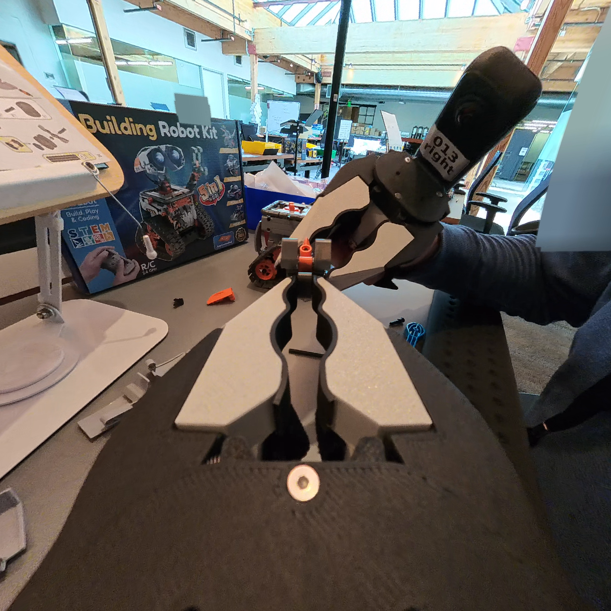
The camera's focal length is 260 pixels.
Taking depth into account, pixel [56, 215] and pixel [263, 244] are 38.4 cm apart.
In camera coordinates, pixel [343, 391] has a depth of 7.2 cm.
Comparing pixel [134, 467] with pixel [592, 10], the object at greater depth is pixel [592, 10].
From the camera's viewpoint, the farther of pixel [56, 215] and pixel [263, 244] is pixel [263, 244].
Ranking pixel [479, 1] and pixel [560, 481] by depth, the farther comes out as pixel [479, 1].
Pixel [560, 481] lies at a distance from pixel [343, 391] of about 27.3 cm.
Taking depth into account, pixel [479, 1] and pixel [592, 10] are 188.6 cm apart.
